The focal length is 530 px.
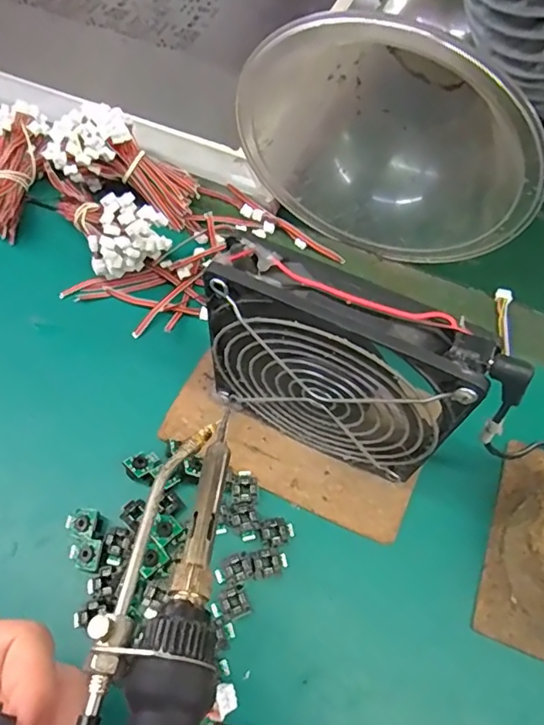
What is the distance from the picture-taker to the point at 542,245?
40.5 centimetres

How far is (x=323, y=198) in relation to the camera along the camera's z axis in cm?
36.3

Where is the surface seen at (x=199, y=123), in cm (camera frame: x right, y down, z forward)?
(-6.4, -21.2, 47.4)

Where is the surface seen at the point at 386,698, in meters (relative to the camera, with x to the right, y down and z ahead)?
(0.054, 0.158, 0.245)

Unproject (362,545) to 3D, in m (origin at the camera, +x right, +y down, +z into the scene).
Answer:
(0.048, 0.098, 0.280)

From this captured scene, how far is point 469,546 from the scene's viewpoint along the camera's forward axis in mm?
281

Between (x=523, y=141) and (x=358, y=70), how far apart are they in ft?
0.448

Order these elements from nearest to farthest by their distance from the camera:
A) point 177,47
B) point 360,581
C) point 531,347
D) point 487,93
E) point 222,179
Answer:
1. point 487,93
2. point 360,581
3. point 531,347
4. point 222,179
5. point 177,47

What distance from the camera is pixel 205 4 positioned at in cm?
53.4

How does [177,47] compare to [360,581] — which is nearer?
[360,581]

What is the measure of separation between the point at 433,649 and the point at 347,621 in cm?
4.3

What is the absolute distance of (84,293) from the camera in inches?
13.78

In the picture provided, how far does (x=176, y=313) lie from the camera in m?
0.343

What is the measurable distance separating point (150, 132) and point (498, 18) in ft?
0.862

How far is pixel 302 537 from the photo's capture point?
0.281 meters

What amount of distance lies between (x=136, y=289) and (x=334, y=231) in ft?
0.474

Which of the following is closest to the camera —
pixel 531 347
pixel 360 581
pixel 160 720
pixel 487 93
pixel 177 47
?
pixel 160 720

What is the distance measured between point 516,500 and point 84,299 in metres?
0.291

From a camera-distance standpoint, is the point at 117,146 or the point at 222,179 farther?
the point at 222,179

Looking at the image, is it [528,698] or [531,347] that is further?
[531,347]

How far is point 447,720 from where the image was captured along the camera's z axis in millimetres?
242

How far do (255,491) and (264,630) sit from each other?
69 millimetres

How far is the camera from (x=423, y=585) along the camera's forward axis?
0.887 ft
